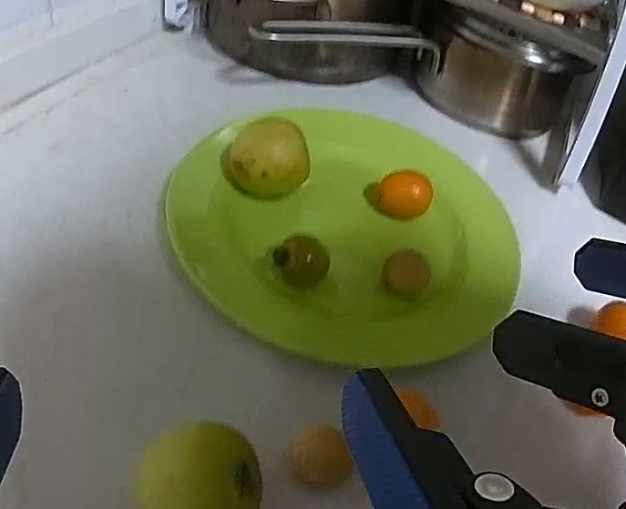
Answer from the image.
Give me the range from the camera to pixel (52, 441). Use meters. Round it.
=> 0.22
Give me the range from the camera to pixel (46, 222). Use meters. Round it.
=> 0.32
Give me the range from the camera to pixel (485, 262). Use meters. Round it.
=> 0.34
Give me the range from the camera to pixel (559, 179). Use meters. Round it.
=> 0.41
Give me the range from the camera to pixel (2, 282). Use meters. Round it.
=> 0.28
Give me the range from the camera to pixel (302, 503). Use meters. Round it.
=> 0.23
